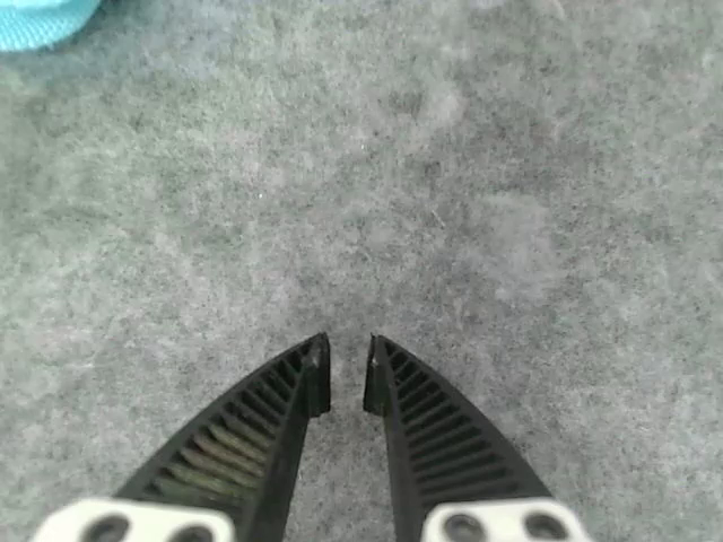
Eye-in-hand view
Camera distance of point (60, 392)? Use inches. Point (60, 392) sits 5.0 inches from the camera.
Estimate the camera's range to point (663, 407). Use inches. The estimated depth of point (663, 407) from the camera is 5.6 inches.
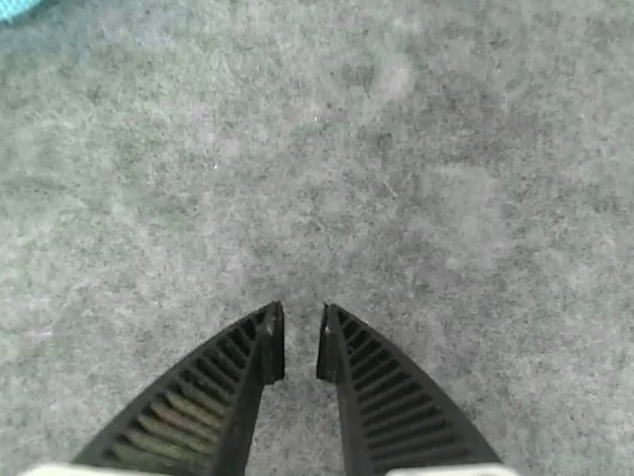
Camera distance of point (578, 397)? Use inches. Point (578, 397) sits 5.5 inches from the camera.
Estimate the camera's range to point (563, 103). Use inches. The estimated depth of point (563, 103) from the camera is 5.8 inches.
